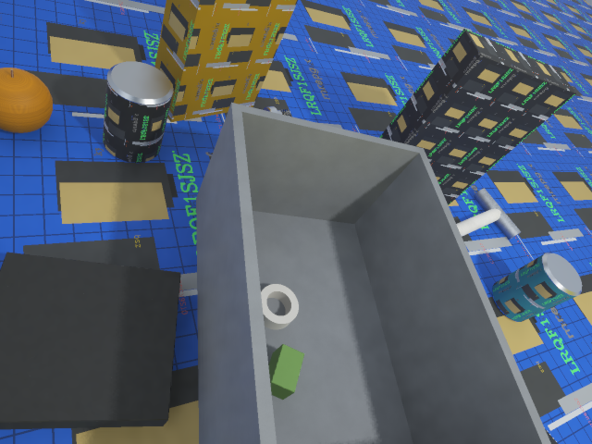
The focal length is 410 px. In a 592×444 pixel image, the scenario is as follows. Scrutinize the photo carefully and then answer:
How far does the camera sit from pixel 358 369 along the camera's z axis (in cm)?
50.3

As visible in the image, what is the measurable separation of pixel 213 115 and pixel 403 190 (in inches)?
12.96

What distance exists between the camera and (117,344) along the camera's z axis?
15.05 inches

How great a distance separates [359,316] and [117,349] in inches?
11.94

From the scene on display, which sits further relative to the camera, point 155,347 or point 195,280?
point 195,280

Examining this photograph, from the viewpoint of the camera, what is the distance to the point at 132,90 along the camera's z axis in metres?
0.465

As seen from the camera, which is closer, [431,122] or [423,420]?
[423,420]

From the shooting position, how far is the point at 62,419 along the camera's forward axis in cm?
33.4

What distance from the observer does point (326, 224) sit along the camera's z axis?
622 mm

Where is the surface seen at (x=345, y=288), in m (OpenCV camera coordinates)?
(0.069, 0.092, 0.567)

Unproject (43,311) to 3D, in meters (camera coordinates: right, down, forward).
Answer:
(-0.231, 0.082, 0.373)

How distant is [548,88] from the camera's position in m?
0.539

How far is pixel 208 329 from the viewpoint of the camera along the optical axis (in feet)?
1.338

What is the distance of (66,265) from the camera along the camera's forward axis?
403mm

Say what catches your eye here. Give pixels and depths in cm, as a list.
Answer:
- block [285, 371]: 42.9 cm
- box [85, 343]: 37.2 cm
- can [536, 287]: 61.6 cm

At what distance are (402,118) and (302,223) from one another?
21.5 cm

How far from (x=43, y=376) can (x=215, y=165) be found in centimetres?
25.9

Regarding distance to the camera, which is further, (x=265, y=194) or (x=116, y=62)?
(x=116, y=62)
